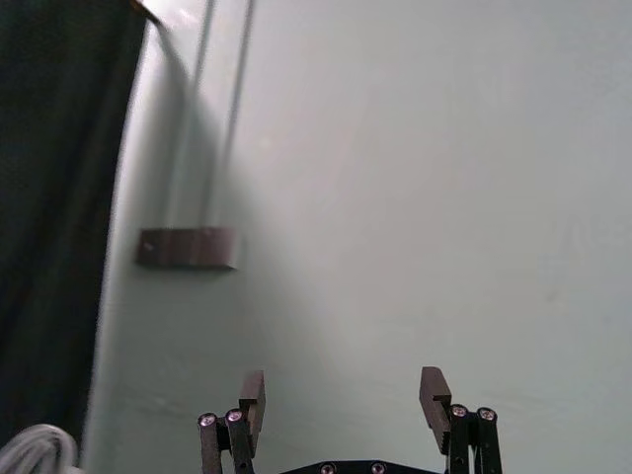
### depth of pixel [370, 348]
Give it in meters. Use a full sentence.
The camera is separated from pixel [370, 348] by 0.711 metres.

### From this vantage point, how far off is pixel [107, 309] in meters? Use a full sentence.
In camera coordinates, pixel [107, 309] has a depth of 0.939 metres.

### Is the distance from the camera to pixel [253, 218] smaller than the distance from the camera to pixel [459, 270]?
No

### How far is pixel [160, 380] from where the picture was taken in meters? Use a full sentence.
Measured from the camera, pixel [160, 380] is 0.856 metres away.

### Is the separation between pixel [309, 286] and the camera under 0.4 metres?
No

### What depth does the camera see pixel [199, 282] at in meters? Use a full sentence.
Pixel [199, 282] sits 0.877 metres from the camera.

